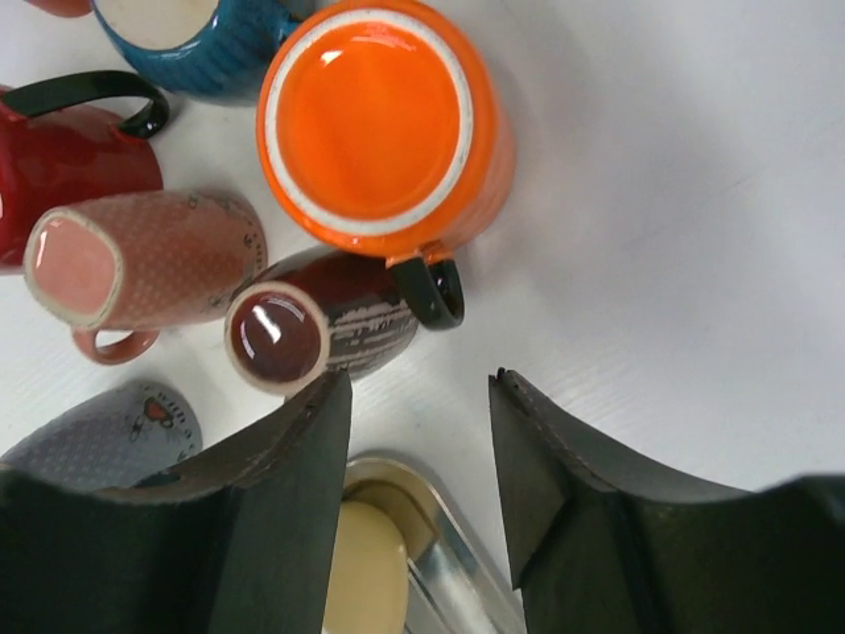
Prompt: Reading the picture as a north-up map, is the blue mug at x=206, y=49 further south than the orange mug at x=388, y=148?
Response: no

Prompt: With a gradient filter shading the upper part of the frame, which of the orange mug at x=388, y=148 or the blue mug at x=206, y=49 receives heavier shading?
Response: the blue mug

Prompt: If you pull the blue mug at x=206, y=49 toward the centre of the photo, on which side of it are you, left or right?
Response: right

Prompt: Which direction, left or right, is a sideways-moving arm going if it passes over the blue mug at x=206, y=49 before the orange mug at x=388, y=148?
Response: right

